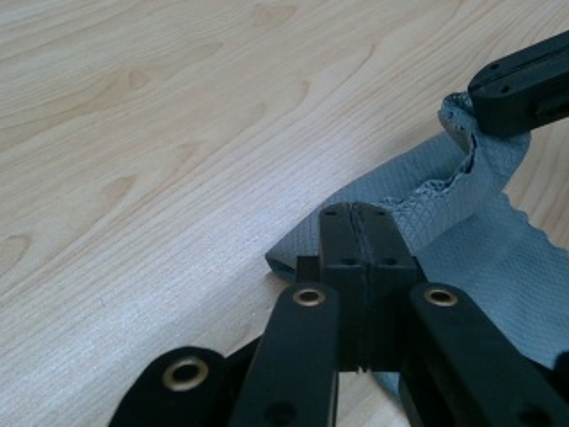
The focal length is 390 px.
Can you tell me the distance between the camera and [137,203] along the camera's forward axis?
0.19m

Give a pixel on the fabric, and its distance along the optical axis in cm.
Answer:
[432,221], 12.5 cm

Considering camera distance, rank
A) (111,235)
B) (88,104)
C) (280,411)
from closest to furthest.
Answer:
(280,411)
(111,235)
(88,104)

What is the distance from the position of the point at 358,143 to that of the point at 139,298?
138mm

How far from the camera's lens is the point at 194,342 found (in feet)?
0.52

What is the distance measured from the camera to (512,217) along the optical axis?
0.650 feet

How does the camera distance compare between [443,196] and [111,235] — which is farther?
[111,235]

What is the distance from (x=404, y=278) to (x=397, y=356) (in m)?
0.02

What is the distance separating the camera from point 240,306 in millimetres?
167

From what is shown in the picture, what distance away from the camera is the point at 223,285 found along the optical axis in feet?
0.56

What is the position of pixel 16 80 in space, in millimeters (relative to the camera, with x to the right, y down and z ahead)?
(-146, -73, 222)

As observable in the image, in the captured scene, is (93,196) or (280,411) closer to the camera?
(280,411)

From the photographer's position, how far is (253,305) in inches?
6.62

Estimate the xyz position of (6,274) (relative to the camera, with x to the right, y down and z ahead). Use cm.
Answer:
(-11.5, 2.6, 16.8)

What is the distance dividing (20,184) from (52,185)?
0.56 inches

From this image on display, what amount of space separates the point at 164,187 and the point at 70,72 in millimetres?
98

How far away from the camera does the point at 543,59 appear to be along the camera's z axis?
128 millimetres

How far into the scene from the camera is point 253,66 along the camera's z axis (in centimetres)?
24.3
